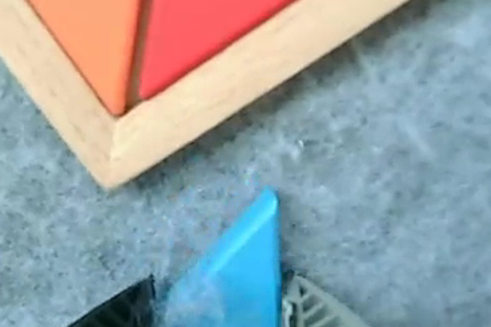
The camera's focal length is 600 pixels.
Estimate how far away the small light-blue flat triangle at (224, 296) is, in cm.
12.0
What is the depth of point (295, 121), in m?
0.11
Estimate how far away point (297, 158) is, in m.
0.11
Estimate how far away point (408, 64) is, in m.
0.10
